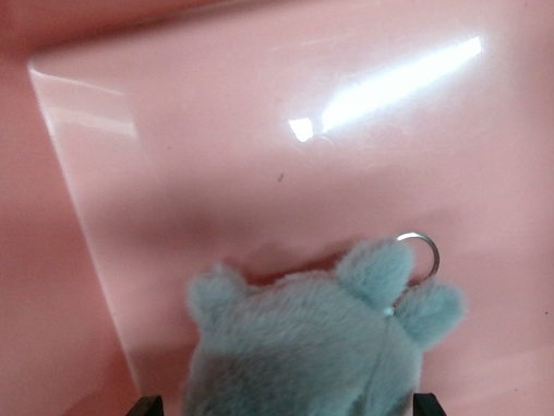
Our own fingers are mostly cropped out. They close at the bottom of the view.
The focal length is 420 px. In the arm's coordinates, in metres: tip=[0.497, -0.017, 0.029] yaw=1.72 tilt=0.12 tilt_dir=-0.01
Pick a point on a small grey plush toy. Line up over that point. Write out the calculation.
Small grey plush toy: at (305, 366)
Where the gripper would land: (288, 402)
Error right in the image ≈ 0.008 m
Error up in the image ≈ 0.032 m
Image right, in the arm's axes = (cos(yaw), sin(yaw)) = (cos(1.72), sin(1.72)) = (-0.149, 0.989)
Image up, in the arm's axes = (-sin(yaw), cos(yaw)) = (-0.989, -0.149)
Move = error right × image right + error up × image up = 0.008 × (-0.149, 0.989) + 0.032 × (-0.989, -0.149) = (-0.033, 0.003) m
New position = tip + move = (0.497, -0.017) + (-0.033, 0.003) = (0.464, -0.014) m
Distance to move = √((-0.033)² + 0.003²) = 0.033 m
Lined up to begin with (within 0.02 m)? 0.033 ≥ 0.02, so no
